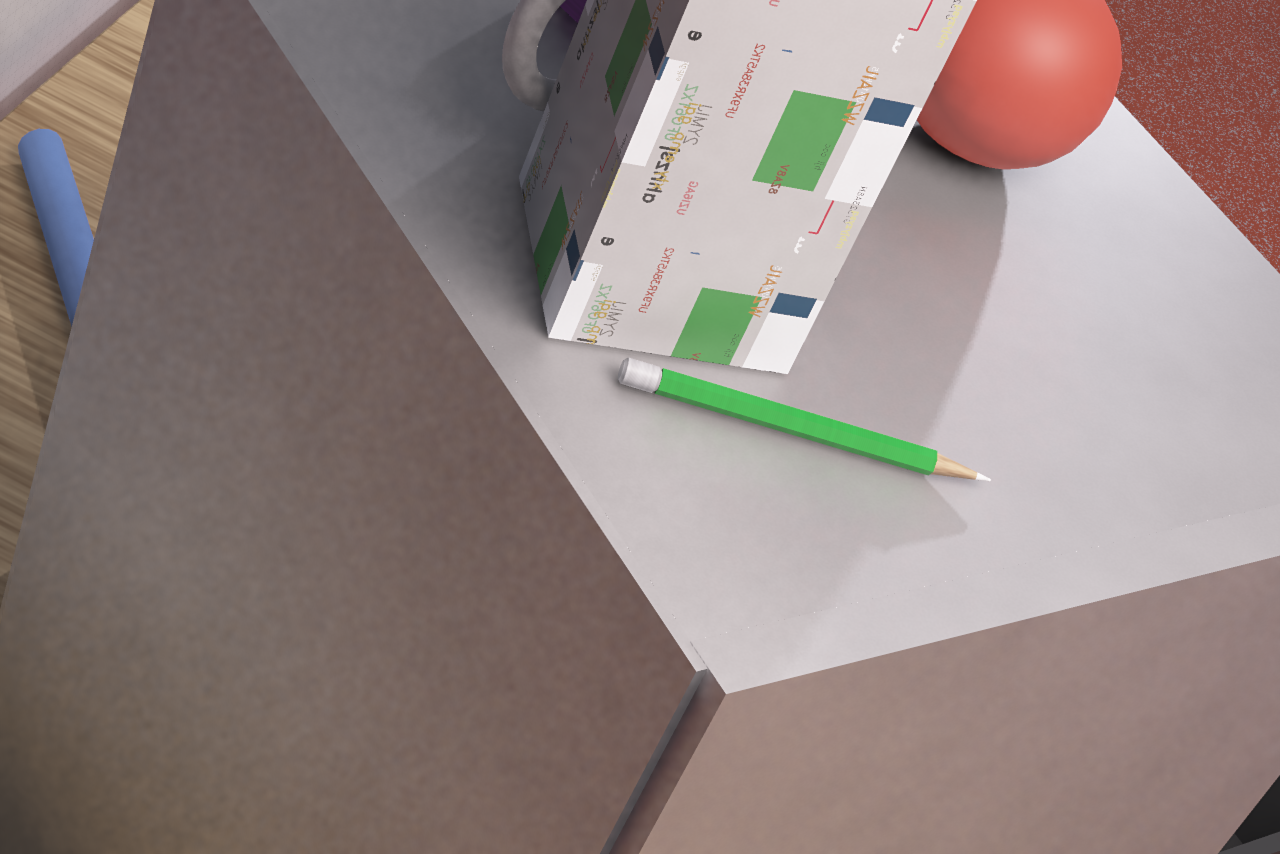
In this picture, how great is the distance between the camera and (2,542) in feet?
4.041

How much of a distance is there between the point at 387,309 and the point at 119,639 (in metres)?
0.251

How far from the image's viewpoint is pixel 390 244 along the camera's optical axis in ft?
2.384

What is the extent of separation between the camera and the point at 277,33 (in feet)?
2.523

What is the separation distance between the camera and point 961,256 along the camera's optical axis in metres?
0.806

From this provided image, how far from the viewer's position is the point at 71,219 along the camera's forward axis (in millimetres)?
1379

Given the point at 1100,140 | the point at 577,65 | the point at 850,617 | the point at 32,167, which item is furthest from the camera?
the point at 32,167

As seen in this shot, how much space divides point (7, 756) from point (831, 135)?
52.2 cm

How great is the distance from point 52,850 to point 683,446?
0.432 m

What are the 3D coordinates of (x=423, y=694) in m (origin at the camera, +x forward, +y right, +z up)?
(0.747, -0.064, -0.079)

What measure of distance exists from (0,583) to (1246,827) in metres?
0.594

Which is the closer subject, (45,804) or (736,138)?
(736,138)

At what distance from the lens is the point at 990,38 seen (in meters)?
0.802

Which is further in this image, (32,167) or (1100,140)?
(32,167)

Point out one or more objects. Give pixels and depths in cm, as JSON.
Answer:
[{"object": "pencil", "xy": [790, 420], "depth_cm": 70.8}]

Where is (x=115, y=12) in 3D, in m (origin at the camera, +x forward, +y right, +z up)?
(1.648, -0.339, 0.268)

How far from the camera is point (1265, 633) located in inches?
31.00

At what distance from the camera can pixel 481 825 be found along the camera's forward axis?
730mm
